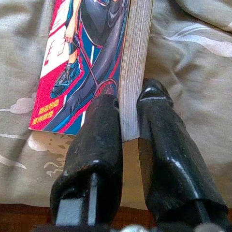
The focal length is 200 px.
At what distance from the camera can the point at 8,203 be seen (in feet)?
0.66

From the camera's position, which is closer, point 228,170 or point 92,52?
point 92,52

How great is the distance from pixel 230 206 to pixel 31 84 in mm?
254

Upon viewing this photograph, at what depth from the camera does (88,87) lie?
15.2 cm

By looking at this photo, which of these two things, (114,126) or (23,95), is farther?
(23,95)

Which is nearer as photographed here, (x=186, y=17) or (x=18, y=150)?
(x=18, y=150)

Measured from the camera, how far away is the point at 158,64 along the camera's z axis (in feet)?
0.68

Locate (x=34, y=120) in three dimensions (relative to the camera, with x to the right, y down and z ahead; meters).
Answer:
(-0.077, 0.004, 0.185)

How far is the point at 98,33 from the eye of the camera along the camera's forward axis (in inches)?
5.96

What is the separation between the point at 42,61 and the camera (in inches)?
7.64

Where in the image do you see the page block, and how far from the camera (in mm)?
(133, 62), 86 mm

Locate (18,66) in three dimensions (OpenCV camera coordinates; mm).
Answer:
(-95, -48, 190)

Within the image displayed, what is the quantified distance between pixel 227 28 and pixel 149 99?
0.652 ft

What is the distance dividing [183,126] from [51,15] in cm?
19.0

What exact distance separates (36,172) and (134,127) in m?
0.15

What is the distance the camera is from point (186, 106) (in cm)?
20.8

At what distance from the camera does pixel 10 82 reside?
0.19m

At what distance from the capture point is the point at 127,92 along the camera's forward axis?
3.25 inches
